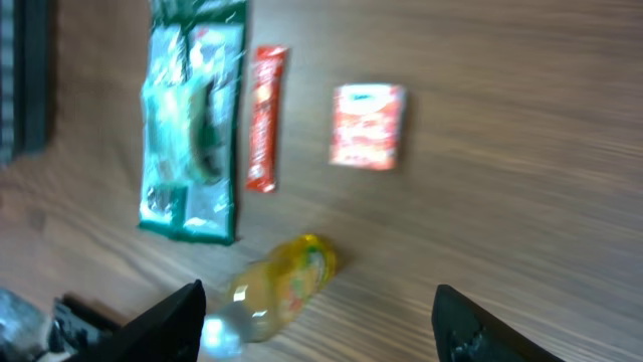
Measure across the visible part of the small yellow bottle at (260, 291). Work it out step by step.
Actual size ≈ 5.0 cm
Endpoints: (245, 272), (287, 323)
Apparent size = √((287 - 245)² + (323 - 272)²) = 66 px
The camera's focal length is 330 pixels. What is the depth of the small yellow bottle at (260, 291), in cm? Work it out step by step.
Distance from the camera = focal length · actual size / apparent size = 330 · 5.0 / 66 = 25.0 cm
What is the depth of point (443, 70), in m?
0.29
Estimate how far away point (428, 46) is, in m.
0.29
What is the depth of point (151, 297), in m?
0.46
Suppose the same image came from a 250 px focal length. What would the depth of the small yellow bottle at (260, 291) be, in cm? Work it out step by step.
Distance from the camera = focal length · actual size / apparent size = 250 · 5.0 / 66 = 18.9 cm
